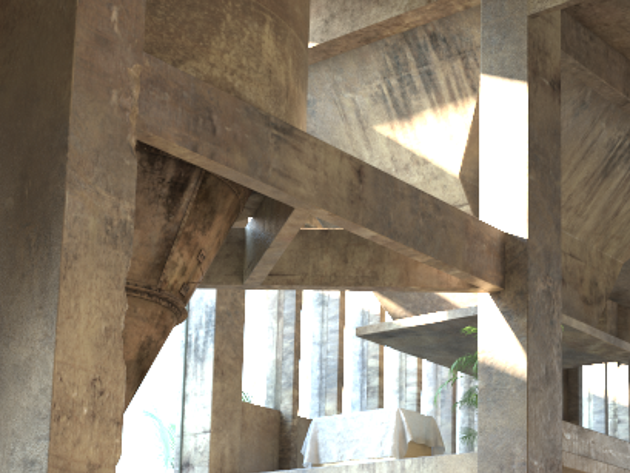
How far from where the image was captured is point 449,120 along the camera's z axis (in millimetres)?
17397

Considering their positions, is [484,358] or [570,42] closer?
[484,358]

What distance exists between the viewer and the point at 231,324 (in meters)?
17.8

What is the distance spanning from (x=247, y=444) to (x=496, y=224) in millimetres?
4787

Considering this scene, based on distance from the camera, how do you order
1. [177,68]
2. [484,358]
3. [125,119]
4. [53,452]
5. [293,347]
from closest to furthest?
[53,452] < [125,119] < [177,68] < [484,358] < [293,347]

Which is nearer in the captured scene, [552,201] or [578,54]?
[552,201]

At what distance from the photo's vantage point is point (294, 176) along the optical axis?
40.4 ft

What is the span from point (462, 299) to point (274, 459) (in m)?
3.29

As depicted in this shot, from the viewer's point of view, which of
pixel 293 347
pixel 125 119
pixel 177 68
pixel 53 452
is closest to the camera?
pixel 53 452

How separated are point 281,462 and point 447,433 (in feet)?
13.1

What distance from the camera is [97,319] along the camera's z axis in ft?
29.3

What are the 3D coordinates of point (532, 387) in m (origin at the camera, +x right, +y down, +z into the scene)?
(2.29, 1.60, 14.37)

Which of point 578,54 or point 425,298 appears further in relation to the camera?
point 425,298

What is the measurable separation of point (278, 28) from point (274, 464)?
23.9 ft

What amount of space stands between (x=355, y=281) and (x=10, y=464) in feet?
22.2

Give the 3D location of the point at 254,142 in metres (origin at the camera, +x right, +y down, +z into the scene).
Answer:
(-0.53, -0.80, 11.95)

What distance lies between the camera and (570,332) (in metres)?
18.2

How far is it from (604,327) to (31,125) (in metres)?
18.1

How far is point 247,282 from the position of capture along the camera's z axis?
14770 mm

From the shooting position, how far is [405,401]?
2068 centimetres

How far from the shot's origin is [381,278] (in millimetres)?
14843

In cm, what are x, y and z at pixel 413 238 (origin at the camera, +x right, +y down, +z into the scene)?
(97, 3, 1362)

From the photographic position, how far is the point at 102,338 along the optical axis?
29.3 ft
